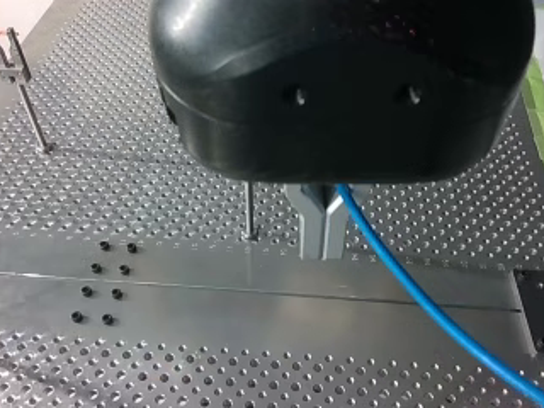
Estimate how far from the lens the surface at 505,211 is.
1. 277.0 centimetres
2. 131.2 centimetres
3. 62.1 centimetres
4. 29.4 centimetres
3
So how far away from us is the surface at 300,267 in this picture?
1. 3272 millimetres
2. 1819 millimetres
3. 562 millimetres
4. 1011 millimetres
3
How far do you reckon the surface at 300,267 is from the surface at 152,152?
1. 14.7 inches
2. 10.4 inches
2
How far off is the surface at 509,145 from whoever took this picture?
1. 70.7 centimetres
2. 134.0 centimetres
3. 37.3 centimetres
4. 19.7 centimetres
1
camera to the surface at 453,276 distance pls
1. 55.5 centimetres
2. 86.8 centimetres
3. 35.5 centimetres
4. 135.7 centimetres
1
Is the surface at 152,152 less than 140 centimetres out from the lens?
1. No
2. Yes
2
